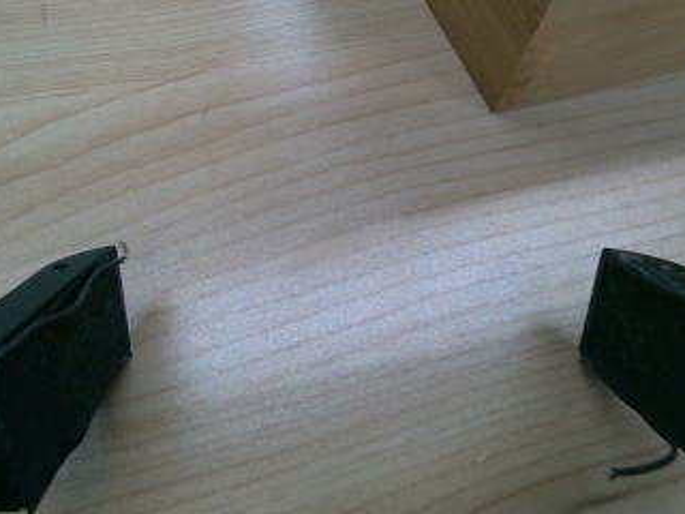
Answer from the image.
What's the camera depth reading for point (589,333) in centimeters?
9.2 cm.
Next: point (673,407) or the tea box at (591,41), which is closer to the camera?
Point (673,407).
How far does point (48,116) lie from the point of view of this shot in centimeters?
11.7 cm.
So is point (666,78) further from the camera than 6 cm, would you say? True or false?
True.
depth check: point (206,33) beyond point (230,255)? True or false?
True.
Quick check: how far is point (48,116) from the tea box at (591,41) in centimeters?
13.6 cm.
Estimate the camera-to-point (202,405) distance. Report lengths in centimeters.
9.1 cm.
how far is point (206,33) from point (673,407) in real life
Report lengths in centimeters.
13.8 cm.
